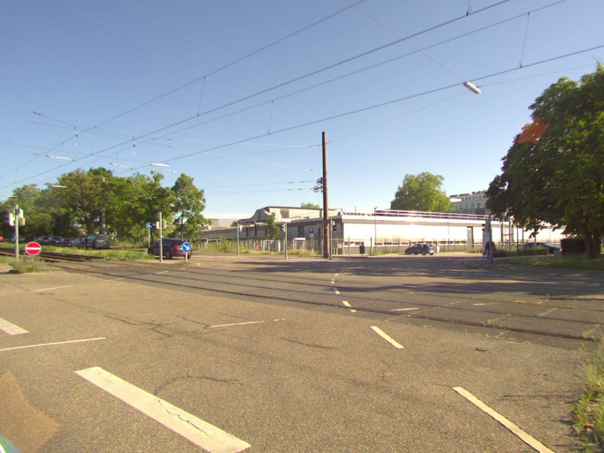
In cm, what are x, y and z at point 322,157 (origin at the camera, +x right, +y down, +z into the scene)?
(189, -600, 3775)

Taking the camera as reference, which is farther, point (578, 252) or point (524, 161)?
point (578, 252)

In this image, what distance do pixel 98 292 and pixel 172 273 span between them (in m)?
7.79

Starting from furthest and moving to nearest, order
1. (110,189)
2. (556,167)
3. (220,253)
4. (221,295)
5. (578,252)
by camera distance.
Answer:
(110,189) → (220,253) → (578,252) → (556,167) → (221,295)

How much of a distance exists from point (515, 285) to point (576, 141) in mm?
15638

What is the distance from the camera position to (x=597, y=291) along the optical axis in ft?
39.2

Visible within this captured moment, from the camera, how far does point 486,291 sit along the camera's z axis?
1210 centimetres

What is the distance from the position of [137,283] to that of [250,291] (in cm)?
534

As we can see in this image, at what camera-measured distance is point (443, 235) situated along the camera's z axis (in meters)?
74.2

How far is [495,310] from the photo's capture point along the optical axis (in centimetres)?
871

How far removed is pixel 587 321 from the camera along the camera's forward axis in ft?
23.7

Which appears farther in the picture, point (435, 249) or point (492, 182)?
point (435, 249)

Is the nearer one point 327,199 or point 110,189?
point 327,199

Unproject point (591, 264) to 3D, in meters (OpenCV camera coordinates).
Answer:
(16.24, 2.07, 22.41)

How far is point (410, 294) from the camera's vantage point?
11.6 m

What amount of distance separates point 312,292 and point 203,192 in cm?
4750

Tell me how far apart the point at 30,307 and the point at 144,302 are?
2.58 meters

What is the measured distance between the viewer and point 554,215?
31079mm

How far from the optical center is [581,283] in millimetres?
15429

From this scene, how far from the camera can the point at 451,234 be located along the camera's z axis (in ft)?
248

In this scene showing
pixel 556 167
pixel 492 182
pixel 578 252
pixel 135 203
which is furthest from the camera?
pixel 135 203

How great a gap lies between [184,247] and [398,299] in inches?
725

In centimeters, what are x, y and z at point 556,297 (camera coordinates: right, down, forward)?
(647, 177, 1021)
